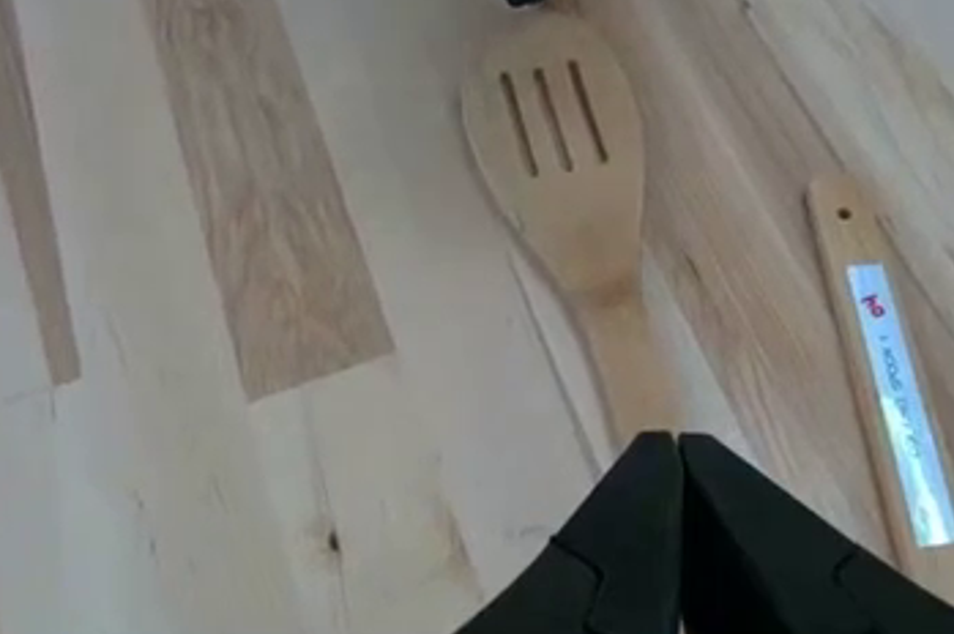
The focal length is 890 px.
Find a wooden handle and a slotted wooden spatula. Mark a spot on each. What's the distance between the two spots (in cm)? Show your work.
Wooden handle: at (862, 269), depth ≈ 29.1 cm
Slotted wooden spatula: at (548, 99), depth ≈ 31.7 cm
Gap in the image plane ≈ 12.1 cm
Depth gap = 31.7 − 29.1 = 2.6 cm
Distance = √(gap in the image plane² + depth gap²) = √(12.1² + 2.6²) = 12.4 cm
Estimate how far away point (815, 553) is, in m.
0.072
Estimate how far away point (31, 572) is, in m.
0.240
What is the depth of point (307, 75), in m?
0.318
